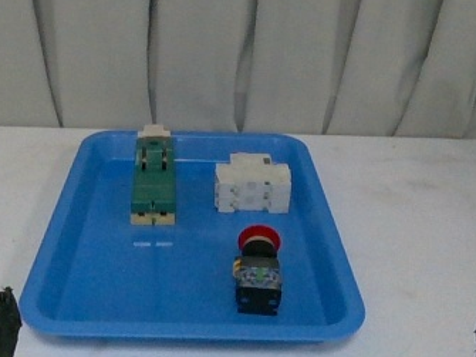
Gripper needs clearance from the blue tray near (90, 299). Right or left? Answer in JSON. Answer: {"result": "right"}
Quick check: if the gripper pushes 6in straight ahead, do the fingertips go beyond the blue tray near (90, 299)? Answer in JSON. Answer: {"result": false}
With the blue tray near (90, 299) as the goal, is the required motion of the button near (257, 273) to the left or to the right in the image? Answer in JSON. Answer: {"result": "left"}
